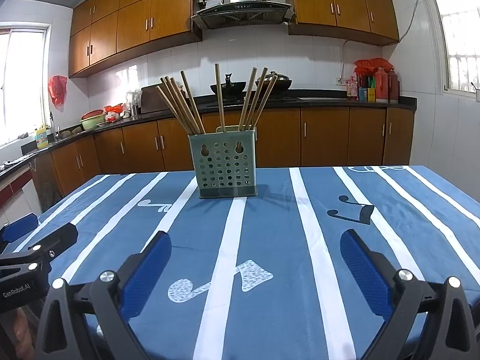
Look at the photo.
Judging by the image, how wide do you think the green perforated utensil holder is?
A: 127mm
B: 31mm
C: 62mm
A
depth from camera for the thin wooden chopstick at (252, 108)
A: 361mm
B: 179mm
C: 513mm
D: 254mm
A
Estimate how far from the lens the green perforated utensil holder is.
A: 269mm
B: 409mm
B
